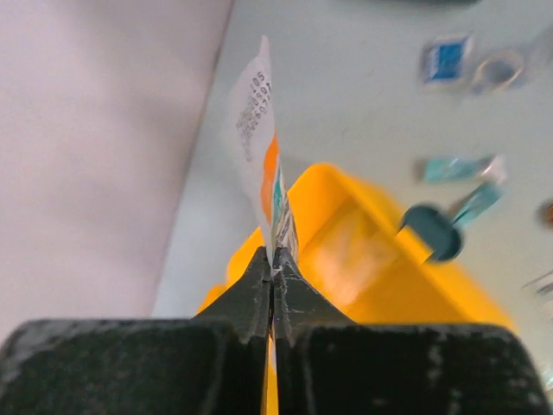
[request] Is the distance from the camera to point <376, 18> greater than the distance to the thin white printed sachet @ <254, 130>?
A) No
B) Yes
[reply] B) Yes
[request] Is the distance from the camera to point <2, 194> greater than the distance to point <525, 39>?
A) No
B) Yes
[reply] B) Yes
[request] Is the distance from the camera to point <448, 249> greater than the distance to point <162, 275>?
A) No
B) Yes
[reply] A) No
